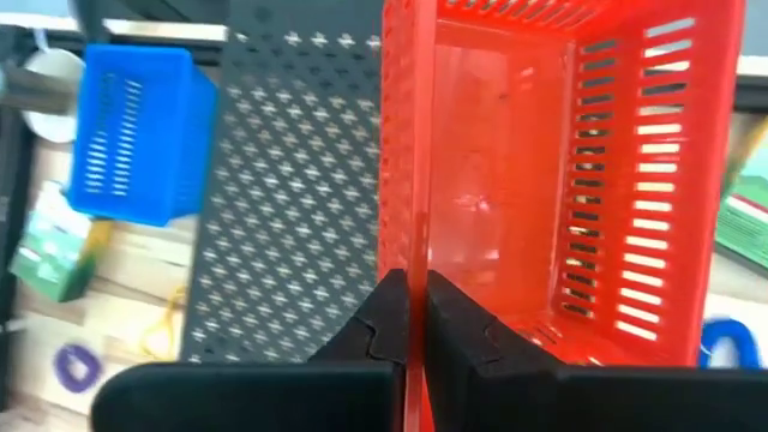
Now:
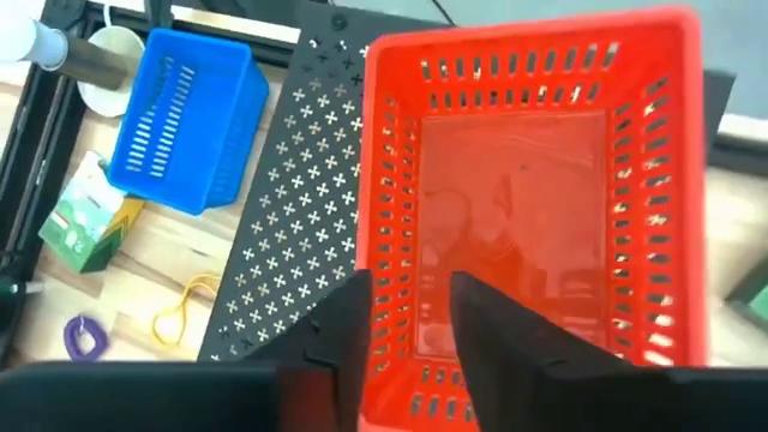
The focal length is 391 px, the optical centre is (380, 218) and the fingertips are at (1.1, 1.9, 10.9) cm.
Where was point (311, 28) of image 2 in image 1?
[239, 22]
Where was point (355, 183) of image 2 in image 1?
[301, 169]
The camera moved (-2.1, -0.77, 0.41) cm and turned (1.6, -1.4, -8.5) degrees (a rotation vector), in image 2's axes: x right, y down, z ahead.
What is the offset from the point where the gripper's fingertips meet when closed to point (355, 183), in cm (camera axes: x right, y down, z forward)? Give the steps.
Match in image 1: (301, 169)
Lens distortion: small
With the camera's turn undone = (301, 169) rotated by (-1.6, 1.4, 8.5) degrees = (318, 170)
Shift in x = 318 - 355 = -37 px
Pixels from centre = 318 - 380 = -62 px
Depth = (focal length · move right - pixels from centre · move ahead) / shift = (391 · (-2.1) - (-62) · 0.41) / (-37) = (-821.1 - (-25.42)) / (-37) = -795.68 / (-37) = 21.5 cm
Right of the camera = (x - centre x) · depth / focal length = (355 - 380) · 21.5 / 391 = -1.4 cm
Down from the camera = (y - centre y) · depth / focal length = (183 - 218) · 21.5 / 391 = -1.9 cm
From the fingertips = (right, down, depth) - fingertips = (-1.4, -1.9, 21.5) - (1.1, 1.9, 10.9) = (-2.5, -3.8, 10.6) cm
Is that point where the fingertips would close? no
